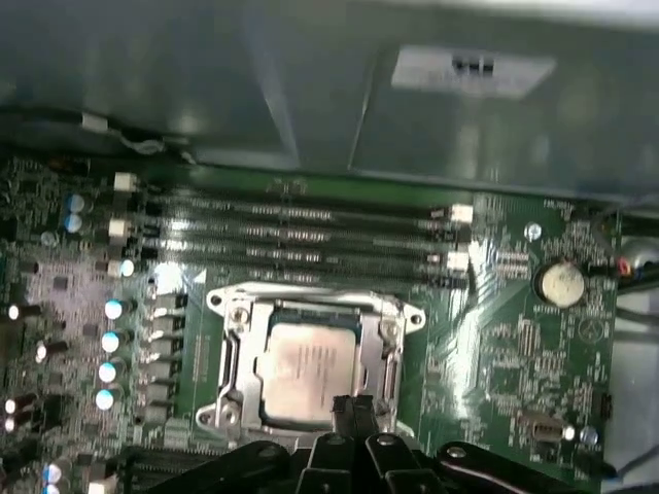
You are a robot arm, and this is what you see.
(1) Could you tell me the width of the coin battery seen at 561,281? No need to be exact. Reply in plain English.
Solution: About 2 centimetres, judging by the image.
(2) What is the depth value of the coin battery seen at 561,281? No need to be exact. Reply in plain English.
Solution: It's roughly 19 centimetres from the lens.
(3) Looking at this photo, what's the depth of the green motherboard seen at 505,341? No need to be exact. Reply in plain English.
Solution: Roughly 20 centimetres from the viewpoint.
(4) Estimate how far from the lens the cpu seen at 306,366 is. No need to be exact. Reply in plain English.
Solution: 19 centimetres, roughly.
